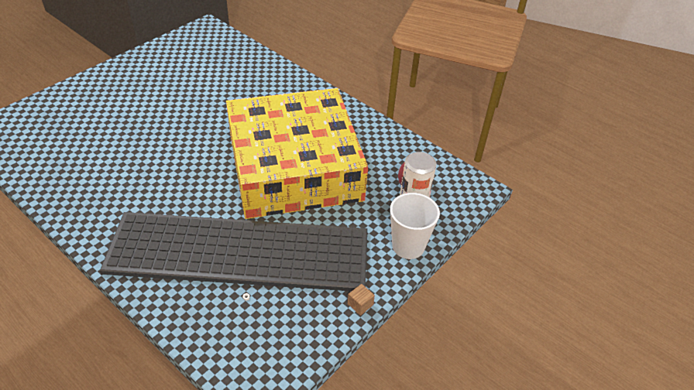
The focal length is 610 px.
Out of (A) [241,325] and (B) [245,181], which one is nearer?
(A) [241,325]

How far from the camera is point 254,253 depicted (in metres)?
1.03

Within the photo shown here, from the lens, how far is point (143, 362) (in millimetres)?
1789

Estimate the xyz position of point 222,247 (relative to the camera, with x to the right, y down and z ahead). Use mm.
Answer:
(-210, 88, 1034)

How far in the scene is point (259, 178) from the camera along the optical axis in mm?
1048

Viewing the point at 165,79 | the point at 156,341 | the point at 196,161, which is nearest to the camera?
the point at 156,341

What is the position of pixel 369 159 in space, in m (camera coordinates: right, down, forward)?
(0.046, -0.072, 1.226)

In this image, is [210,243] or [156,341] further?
[210,243]

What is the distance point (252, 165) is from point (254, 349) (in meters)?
0.32

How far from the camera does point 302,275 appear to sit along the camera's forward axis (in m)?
1.00

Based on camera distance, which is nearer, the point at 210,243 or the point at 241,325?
the point at 241,325

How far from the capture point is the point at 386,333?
1889 mm

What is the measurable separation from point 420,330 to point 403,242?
37.71 inches

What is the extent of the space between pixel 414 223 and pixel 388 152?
222 millimetres

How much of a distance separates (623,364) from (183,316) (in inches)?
57.01

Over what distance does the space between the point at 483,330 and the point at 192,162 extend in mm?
1132

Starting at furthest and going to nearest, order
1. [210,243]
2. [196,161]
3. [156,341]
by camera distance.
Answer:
1. [196,161]
2. [210,243]
3. [156,341]

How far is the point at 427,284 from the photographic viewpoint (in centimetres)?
202.5

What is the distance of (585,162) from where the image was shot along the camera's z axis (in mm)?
2474

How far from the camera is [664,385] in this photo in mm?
1807

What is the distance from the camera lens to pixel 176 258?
1013mm

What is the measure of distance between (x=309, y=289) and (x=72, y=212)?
1.502 ft

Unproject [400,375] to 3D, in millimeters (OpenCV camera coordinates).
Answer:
(156, 531, 1794)
